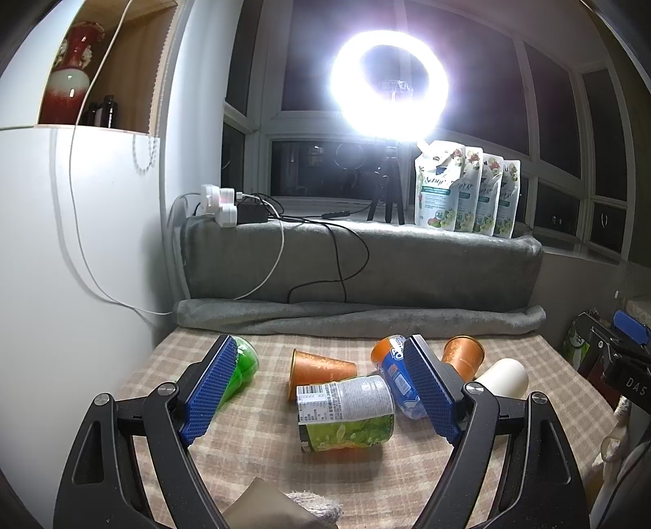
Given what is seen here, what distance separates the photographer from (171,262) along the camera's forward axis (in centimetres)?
47.4

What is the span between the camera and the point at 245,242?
1.496 ft

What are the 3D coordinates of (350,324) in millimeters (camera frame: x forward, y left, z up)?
(448, -54, -98)

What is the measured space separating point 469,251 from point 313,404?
1.364 feet

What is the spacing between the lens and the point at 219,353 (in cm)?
9.8

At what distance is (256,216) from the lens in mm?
462

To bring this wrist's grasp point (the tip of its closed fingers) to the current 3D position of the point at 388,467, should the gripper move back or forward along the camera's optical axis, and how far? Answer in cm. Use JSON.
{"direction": "forward", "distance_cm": 7.4}

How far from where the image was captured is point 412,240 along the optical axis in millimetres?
445

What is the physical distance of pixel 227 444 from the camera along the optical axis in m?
0.221

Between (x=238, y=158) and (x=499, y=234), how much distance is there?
1.068 metres

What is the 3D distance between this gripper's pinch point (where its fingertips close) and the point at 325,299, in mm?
352

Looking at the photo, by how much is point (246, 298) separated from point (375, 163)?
97.6 centimetres

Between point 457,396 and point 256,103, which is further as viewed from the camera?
point 256,103

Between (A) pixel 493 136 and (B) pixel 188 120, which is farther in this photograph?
(A) pixel 493 136

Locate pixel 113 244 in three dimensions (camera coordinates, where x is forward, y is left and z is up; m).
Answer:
(0.313, 0.348, 0.045)

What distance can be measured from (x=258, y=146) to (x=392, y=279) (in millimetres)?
945

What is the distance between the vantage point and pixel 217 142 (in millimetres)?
645

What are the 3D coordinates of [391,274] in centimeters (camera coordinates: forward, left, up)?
(46.3, -13.4, -0.6)

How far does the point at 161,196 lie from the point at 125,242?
0.467ft

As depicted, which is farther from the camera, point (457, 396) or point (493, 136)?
point (493, 136)

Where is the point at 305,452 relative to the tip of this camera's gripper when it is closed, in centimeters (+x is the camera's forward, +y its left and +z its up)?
(9.5, 1.7, -16.7)

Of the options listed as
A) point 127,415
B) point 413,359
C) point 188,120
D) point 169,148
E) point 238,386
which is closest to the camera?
point 127,415

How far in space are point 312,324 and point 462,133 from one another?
50.24 inches

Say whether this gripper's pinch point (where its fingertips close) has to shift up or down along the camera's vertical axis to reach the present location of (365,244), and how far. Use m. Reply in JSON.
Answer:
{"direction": "up", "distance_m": 0.083}

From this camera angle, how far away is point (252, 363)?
1.035ft

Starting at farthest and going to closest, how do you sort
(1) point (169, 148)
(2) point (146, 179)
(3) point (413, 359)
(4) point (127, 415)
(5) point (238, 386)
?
(1) point (169, 148) > (2) point (146, 179) > (5) point (238, 386) > (3) point (413, 359) > (4) point (127, 415)

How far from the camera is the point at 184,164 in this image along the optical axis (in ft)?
1.635
